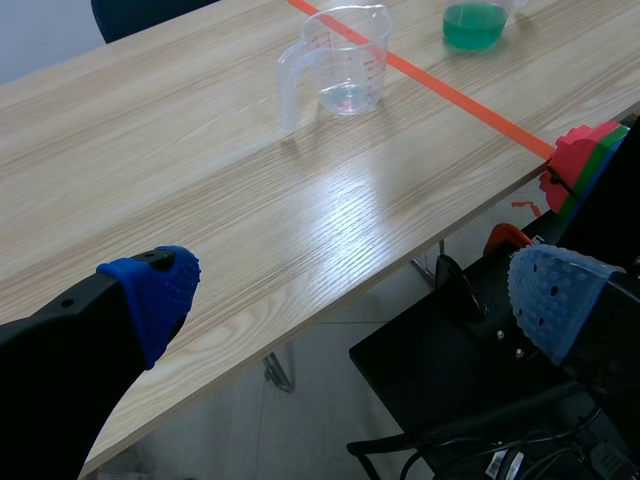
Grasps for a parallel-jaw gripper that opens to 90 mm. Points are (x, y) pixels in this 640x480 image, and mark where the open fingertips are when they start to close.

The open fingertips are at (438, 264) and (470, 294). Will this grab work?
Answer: No

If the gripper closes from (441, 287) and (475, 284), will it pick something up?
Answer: Yes

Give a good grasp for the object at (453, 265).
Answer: [[440, 287], [471, 276]]

